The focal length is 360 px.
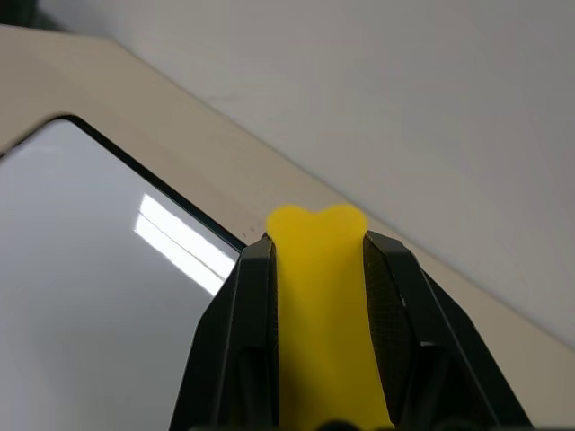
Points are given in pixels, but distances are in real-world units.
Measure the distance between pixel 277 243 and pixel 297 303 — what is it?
0.017 m

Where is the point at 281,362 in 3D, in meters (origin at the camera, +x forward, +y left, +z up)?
(0.082, 0.000, -0.034)

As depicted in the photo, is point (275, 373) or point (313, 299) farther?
point (313, 299)

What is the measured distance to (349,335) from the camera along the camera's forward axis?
0.089m

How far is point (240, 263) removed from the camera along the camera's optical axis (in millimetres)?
78

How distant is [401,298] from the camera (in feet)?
0.223

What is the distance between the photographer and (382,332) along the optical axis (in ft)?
0.256

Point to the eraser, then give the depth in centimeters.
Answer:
(322, 304), 9.2 centimeters

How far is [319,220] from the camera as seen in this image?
0.325 ft

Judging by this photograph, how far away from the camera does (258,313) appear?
0.065 m

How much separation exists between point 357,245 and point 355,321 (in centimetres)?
2.0

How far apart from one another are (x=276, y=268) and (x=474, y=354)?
1.89 inches

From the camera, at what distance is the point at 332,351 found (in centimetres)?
8.7

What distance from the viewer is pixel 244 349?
0.060 metres

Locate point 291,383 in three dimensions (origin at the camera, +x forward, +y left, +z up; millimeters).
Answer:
(81, -2, -39)

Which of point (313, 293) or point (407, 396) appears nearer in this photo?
point (407, 396)
